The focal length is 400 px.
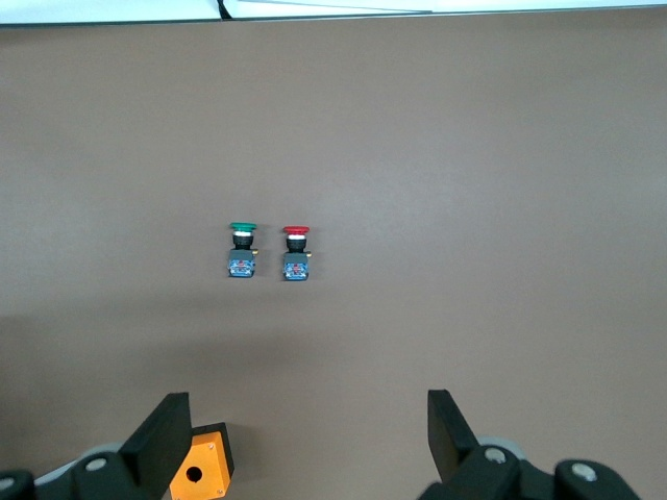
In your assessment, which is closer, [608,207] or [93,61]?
[93,61]

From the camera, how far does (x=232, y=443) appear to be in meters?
0.617

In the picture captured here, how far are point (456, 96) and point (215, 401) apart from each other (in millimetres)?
592

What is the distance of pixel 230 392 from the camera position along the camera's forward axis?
61.3cm

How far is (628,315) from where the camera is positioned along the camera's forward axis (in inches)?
24.99

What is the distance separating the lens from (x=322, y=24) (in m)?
0.596

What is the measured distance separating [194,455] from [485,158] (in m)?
0.601

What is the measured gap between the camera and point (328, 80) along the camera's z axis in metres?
0.600

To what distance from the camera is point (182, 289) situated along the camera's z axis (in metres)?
0.603

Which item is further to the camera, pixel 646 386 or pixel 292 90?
pixel 646 386

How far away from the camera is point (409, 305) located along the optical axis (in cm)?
62.0

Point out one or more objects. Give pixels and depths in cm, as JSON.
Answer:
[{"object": "red button", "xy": [296, 250], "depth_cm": 58.9}]

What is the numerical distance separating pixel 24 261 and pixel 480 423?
0.737 meters

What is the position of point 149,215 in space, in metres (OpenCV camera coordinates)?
(-0.277, -0.054, 0.597)

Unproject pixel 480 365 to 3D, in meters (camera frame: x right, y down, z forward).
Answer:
(0.227, 0.178, 0.628)

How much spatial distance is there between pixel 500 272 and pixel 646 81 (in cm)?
37.2

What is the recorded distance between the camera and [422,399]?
0.627 meters
